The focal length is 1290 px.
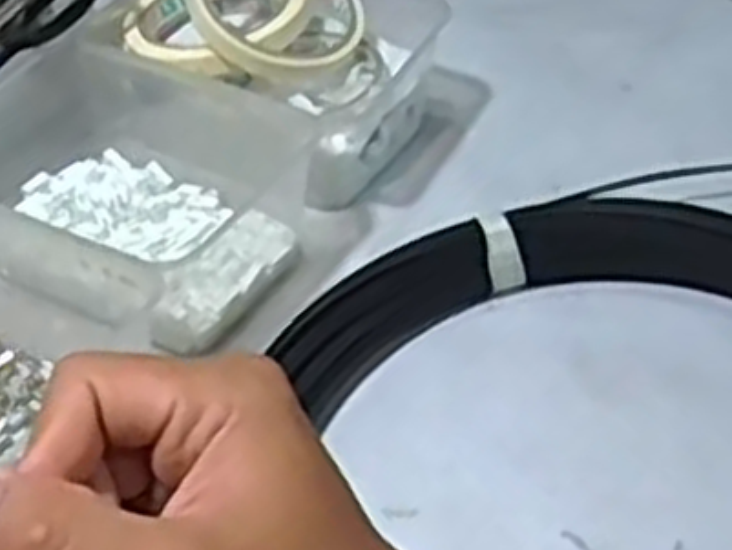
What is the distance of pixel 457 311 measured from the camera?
0.595 meters

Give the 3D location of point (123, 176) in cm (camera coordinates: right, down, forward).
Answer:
(-12.5, -5.1, 67.0)

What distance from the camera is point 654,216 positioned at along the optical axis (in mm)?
567

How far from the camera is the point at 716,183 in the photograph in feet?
2.028

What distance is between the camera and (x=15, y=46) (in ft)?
2.174

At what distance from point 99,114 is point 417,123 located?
17.2 centimetres

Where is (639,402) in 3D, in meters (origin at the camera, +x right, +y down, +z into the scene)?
(0.117, 0.054, 0.546)

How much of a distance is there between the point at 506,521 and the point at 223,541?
22.8cm

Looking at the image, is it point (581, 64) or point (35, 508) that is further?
point (581, 64)

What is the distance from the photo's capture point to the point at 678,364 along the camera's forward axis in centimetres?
55.6

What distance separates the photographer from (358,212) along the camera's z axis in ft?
2.140

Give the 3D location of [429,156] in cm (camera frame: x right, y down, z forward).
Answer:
(3.4, -6.3, 68.3)

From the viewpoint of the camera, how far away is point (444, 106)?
2.341 feet

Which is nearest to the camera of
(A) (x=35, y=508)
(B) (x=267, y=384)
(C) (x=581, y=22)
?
(A) (x=35, y=508)

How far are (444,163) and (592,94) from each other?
0.098m

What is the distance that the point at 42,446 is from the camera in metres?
0.316

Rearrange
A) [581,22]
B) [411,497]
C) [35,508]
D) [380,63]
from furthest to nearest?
1. [581,22]
2. [380,63]
3. [411,497]
4. [35,508]

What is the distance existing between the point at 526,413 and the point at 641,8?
1.075 feet

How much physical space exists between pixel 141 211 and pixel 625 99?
0.270 metres

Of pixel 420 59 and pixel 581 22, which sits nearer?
pixel 420 59

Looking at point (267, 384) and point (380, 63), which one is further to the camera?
point (380, 63)

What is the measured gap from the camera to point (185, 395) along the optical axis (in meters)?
0.325

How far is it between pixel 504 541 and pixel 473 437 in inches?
2.07
